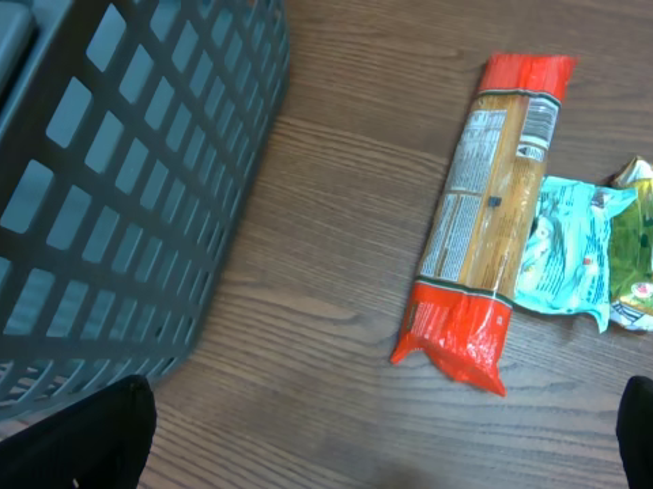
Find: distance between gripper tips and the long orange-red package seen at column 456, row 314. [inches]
9.4 inches
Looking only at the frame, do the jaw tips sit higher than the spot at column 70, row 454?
yes
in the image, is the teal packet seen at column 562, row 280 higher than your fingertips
yes
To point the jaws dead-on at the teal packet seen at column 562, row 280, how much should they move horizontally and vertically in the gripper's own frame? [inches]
right 5.6 inches, down 4.0 inches
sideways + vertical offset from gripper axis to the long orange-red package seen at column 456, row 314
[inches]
right 2.3 inches, down 4.6 inches
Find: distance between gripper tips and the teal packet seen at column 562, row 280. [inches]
11.2 inches
